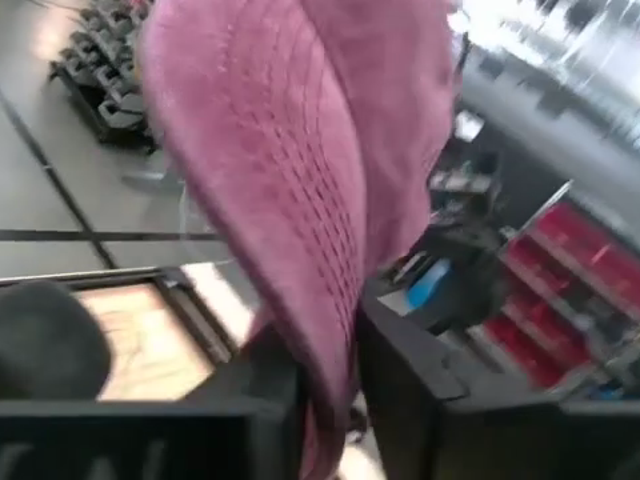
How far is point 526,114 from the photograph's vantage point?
13.687 feet

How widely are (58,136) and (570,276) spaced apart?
167.84 inches

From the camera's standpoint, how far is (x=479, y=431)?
0.051m

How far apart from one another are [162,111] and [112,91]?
3280mm

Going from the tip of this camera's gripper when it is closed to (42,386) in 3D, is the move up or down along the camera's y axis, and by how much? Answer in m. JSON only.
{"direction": "down", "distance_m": 0.129}

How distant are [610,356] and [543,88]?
2.467 metres

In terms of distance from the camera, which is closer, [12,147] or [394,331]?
[394,331]

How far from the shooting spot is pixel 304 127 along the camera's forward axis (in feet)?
0.319

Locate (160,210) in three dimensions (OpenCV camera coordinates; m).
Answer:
(-1.059, -0.199, 2.806)

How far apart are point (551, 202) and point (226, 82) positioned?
4.568 metres

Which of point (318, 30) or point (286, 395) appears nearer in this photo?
point (286, 395)

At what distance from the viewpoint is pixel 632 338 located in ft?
12.312

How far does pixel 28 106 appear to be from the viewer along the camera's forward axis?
8.938 ft

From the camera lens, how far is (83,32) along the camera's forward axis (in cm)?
305.0

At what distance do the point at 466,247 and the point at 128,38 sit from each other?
9.766 feet

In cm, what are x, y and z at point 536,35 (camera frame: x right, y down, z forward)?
(195.1, -184.9, 399.8)

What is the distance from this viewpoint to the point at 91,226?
2221mm

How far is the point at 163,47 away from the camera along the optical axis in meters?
0.080

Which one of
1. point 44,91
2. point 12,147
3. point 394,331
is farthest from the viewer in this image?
point 44,91

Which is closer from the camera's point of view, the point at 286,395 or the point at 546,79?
the point at 286,395

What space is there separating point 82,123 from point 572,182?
4110 millimetres

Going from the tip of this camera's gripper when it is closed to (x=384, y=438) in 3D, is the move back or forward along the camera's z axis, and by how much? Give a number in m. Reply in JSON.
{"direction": "back", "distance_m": 0.026}

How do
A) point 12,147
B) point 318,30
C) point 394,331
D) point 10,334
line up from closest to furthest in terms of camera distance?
point 394,331 → point 318,30 → point 10,334 → point 12,147

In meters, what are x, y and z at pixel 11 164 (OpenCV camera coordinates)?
(-1.631, -0.399, 2.173)

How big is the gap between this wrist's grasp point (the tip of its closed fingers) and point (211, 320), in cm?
73.5

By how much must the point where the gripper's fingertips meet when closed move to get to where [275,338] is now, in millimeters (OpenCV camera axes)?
(-12, -2, -31)

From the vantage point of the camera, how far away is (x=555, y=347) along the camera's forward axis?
13.233ft
